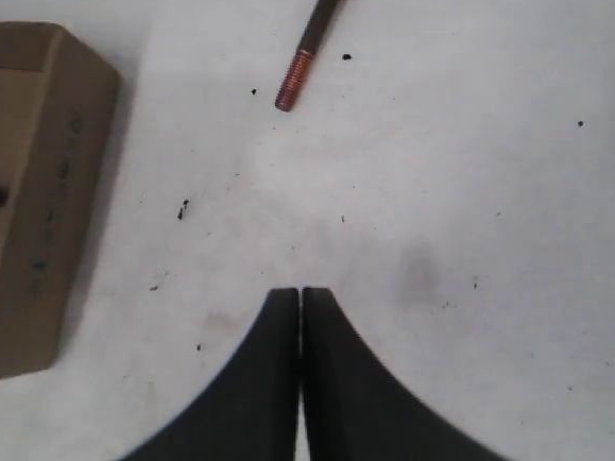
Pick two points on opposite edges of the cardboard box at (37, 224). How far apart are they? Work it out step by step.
Physical span ≈ 17.1 cm
Edges: (37, 22), (37, 371)
Apparent span = 371 − 22 = 349 px
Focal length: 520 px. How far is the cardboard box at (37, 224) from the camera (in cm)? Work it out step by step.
Distance from the camera = focal length × physical span ÷ apparent span = 520 × 17.1 ÷ 349 = 25.5 cm
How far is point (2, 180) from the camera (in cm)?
29.6
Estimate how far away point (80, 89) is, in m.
0.268
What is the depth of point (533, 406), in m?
0.227
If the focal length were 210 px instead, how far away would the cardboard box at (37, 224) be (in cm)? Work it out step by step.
Distance from the camera = focal length × physical span ÷ apparent span = 210 × 17.1 ÷ 349 = 10.3 cm
